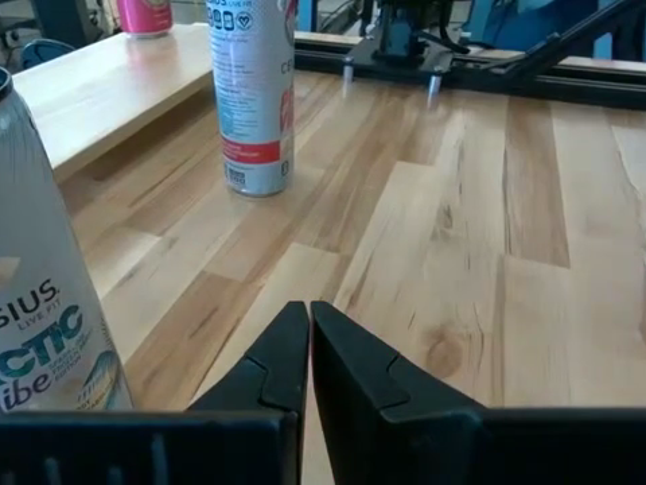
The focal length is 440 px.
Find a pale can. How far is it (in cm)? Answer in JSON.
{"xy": [250, 24], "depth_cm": 26.7}
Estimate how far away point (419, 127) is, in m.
0.446
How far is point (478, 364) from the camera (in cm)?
22.5
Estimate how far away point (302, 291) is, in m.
0.269
